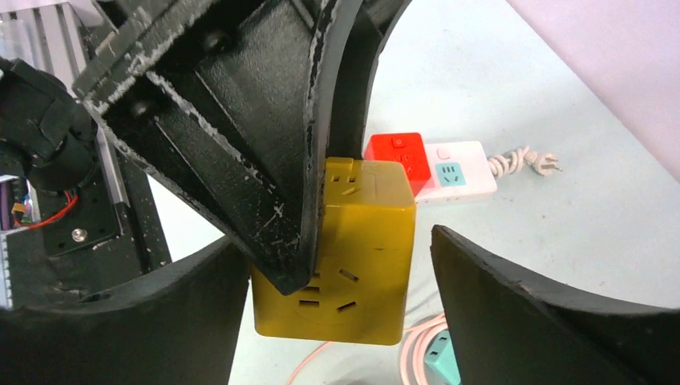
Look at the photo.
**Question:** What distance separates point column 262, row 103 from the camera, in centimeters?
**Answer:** The camera is 9.0 centimeters from point column 262, row 103.

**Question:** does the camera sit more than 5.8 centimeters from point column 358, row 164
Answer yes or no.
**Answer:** yes

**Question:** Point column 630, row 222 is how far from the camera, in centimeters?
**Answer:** About 47.6 centimeters.

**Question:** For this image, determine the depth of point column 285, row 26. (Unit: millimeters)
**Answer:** Estimated at 82 millimeters.

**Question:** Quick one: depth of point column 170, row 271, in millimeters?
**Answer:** I'd say 94 millimeters.

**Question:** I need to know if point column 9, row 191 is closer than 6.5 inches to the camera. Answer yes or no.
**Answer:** no

